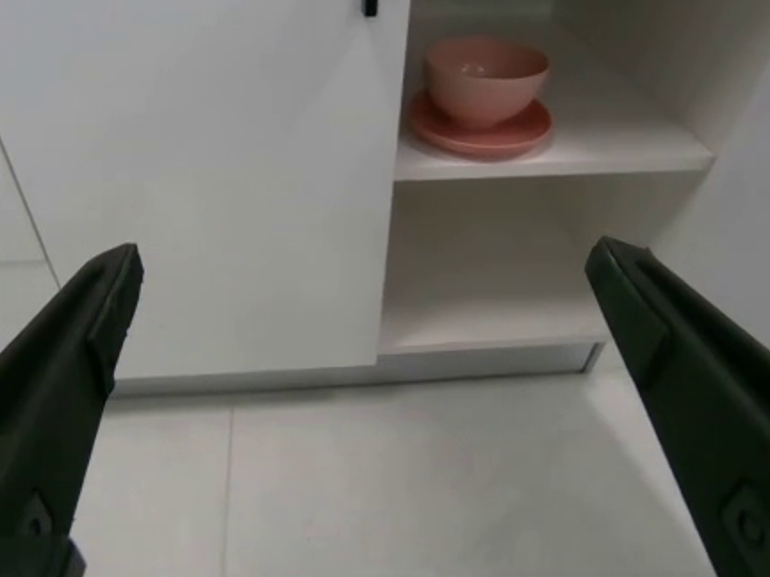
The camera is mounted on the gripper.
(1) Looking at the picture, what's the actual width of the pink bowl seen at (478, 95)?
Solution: roughly 5.0 inches
